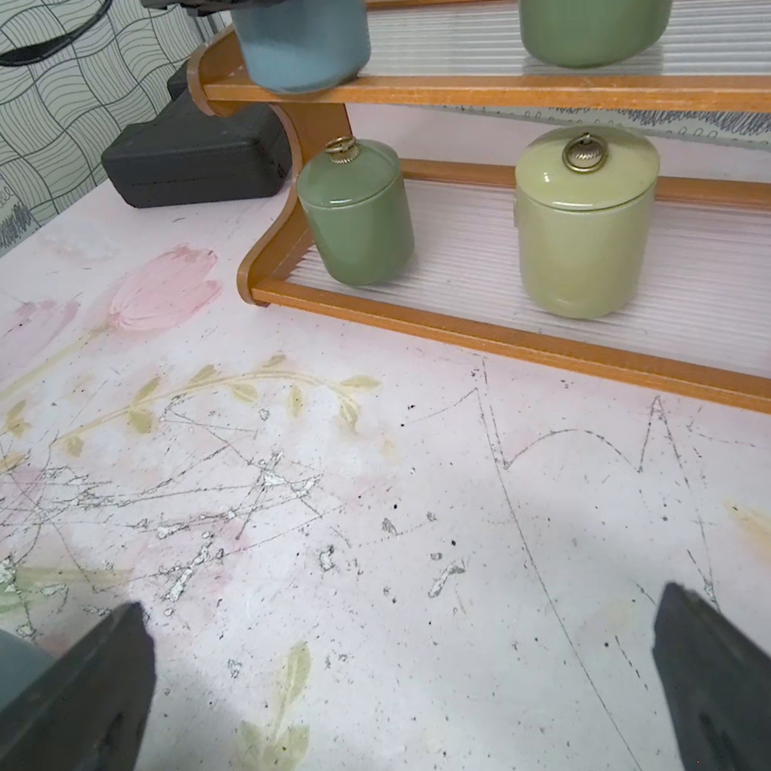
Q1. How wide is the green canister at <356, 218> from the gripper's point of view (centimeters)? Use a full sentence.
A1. The green canister at <356, 218> measures 7.1 centimetres across.

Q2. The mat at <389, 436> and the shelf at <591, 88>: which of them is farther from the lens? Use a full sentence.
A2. Of the mat and the shelf, the one with the larger depth is the mat.

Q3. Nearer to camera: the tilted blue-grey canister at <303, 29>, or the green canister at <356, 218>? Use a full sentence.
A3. From the camera's viewpoint, the closer of the tilted blue-grey canister at <303, 29> and the green canister at <356, 218> is the tilted blue-grey canister.

